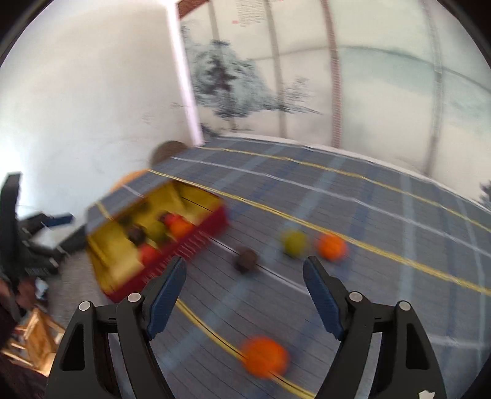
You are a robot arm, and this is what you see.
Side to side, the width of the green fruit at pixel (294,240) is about 3.2cm.
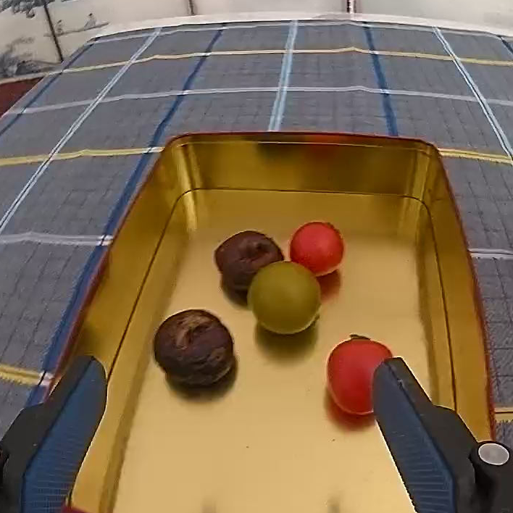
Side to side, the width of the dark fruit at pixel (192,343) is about 3.8cm.
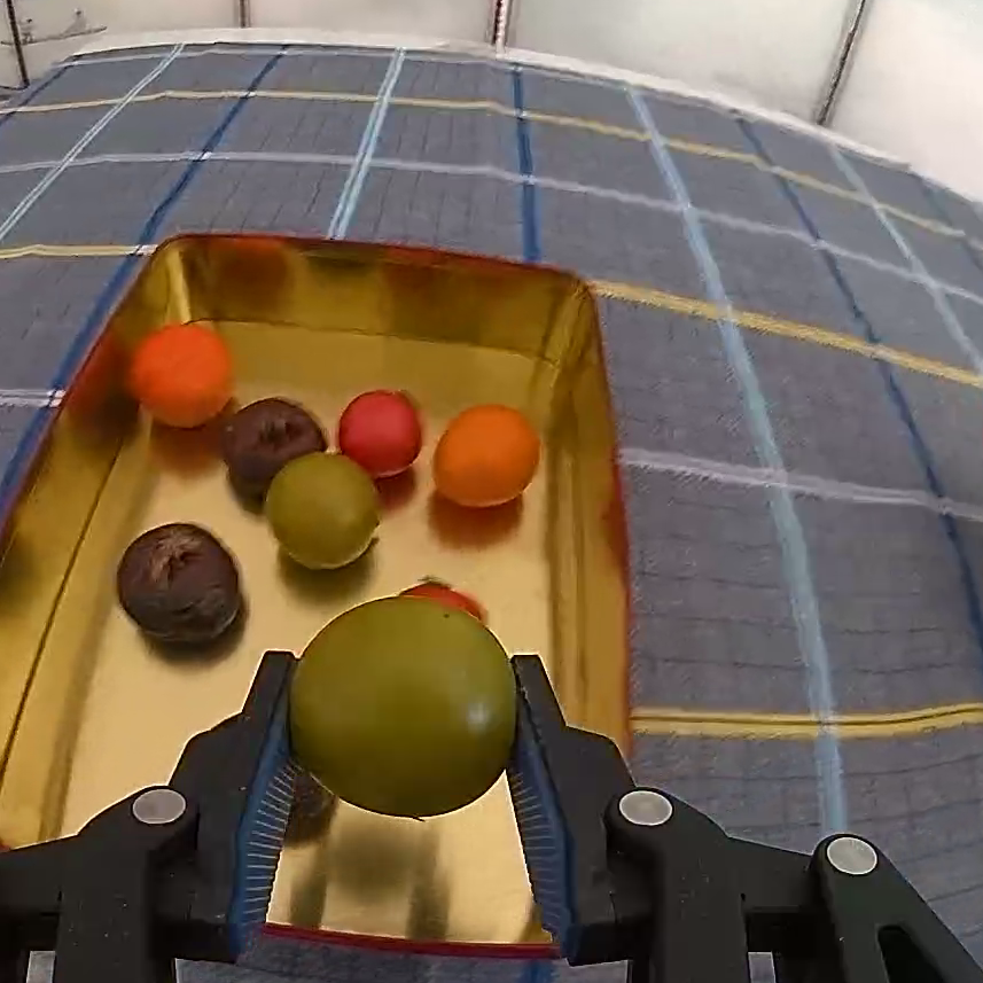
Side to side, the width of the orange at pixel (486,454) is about 3.4cm.
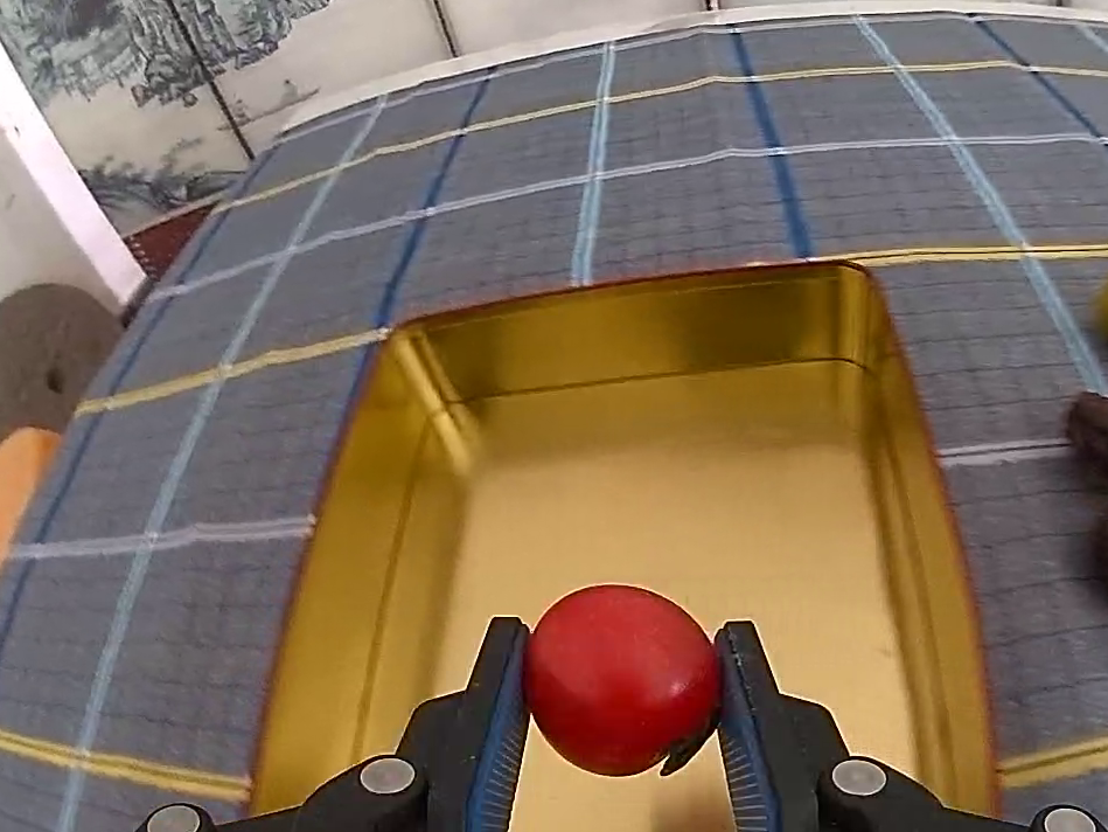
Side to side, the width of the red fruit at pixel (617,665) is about 2.9cm.
